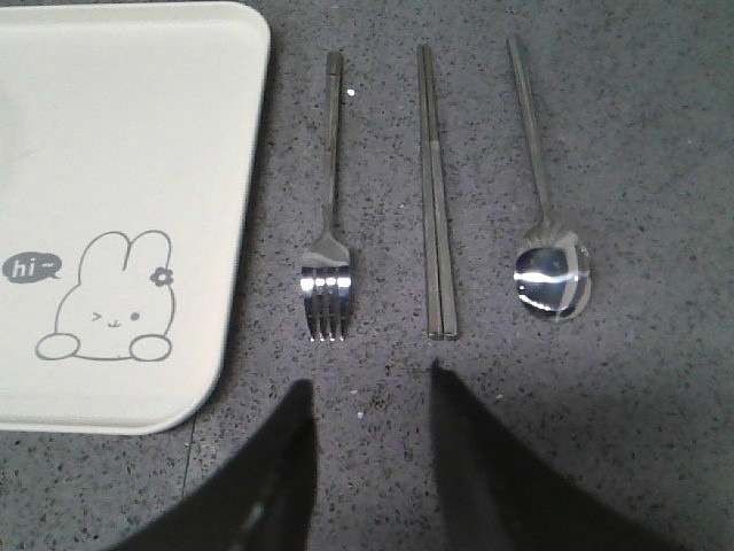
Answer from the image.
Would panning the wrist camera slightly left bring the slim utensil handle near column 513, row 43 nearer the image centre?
No.

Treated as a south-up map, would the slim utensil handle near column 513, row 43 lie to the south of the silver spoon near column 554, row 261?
Yes.

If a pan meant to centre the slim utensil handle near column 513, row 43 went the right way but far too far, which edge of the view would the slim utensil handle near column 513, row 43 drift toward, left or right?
Left.

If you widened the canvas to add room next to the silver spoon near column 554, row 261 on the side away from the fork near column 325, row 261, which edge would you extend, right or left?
Right.

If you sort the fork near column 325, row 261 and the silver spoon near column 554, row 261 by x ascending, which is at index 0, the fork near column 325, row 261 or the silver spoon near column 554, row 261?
The fork.

